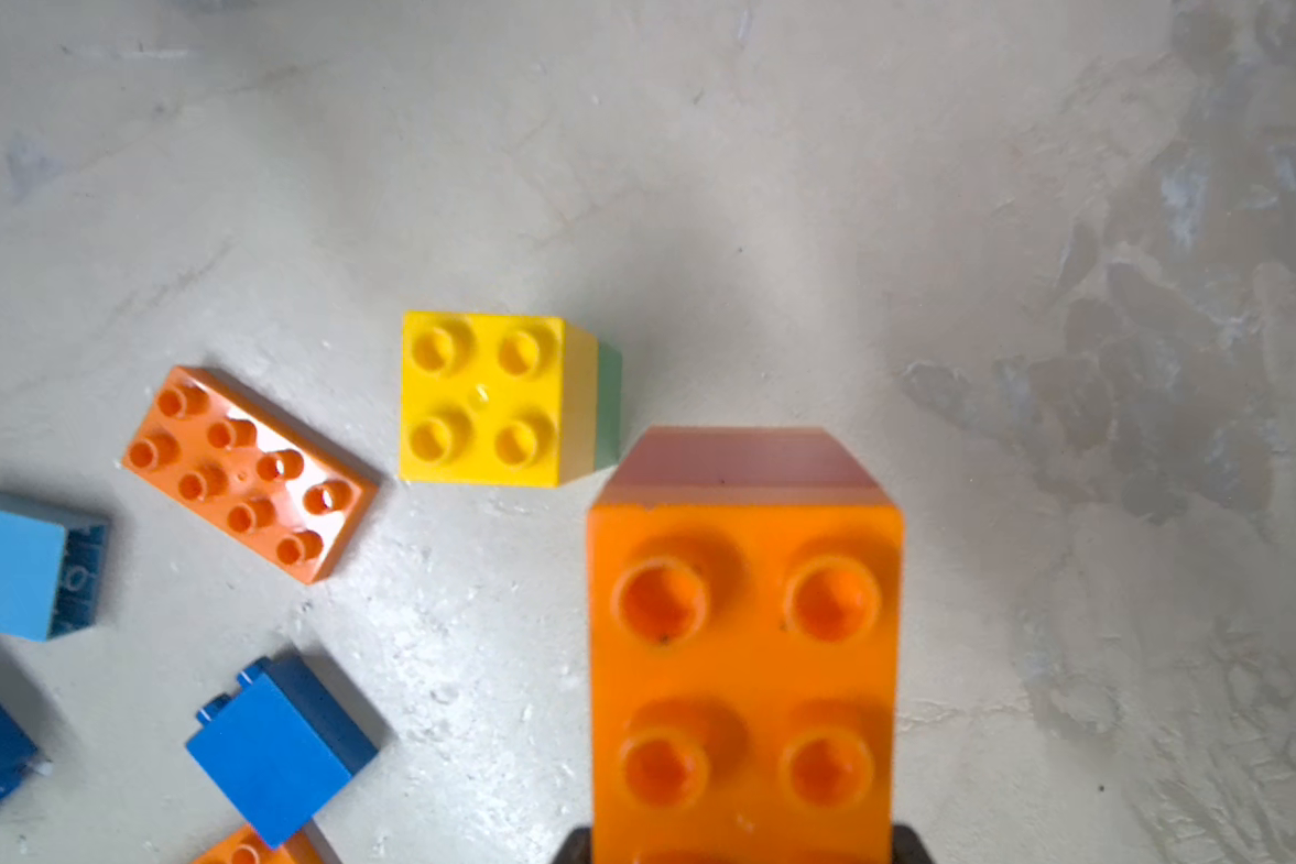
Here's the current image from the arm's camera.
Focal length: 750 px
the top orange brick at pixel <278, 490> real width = 3.5 centimeters
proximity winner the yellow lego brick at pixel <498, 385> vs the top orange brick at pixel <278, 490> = the yellow lego brick
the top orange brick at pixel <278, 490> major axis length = 6.4 centimeters
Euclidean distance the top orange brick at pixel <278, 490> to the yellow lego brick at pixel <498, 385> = 11.2 centimeters
